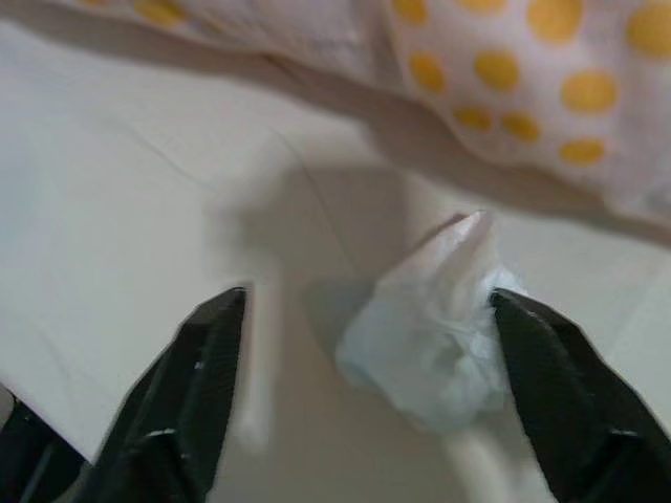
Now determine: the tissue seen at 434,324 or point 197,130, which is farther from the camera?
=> Point 197,130
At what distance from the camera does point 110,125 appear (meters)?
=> About 0.14 meters
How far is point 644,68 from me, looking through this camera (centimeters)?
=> About 8 centimeters
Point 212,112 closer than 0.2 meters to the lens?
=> Yep
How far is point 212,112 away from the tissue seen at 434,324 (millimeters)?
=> About 95 millimeters
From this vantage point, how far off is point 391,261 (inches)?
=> About 5 inches
